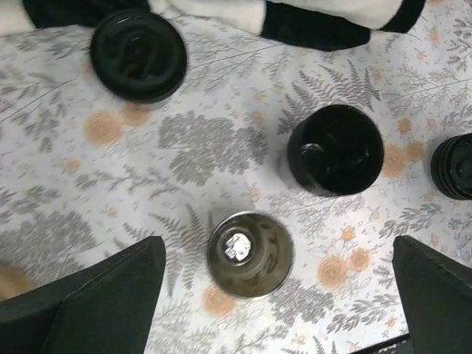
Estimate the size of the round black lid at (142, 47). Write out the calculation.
Physical size ≈ 8.5 cm
Opposite edges: (119, 95), (158, 15)
Size in pixels = sqrt((158 - 119)^2 + (95 - 15)^2) = 89 px
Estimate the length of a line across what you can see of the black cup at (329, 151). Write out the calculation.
Physical size ≈ 9.6 cm
Opposite edges: (286, 151), (383, 151)
Size in pixels = 383 - 286 = 97 px
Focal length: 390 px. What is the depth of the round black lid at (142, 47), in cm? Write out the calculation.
Distance from the camera = focal length * physical size / size in pixels = 390 * 8.5 / 89 = 37.2 cm
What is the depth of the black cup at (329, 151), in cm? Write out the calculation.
Distance from the camera = focal length * physical size / size in pixels = 390 * 9.6 / 97 = 38.6 cm
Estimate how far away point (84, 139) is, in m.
0.43
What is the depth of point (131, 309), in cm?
11.4
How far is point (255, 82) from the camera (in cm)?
49.2
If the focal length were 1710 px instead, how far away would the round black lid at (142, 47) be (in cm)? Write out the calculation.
Distance from the camera = focal length * physical size / size in pixels = 1710 * 8.5 / 89 = 163.3 cm
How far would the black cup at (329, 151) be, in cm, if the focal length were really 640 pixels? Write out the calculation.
Distance from the camera = focal length * physical size / size in pixels = 640 * 9.6 / 97 = 63.3 cm
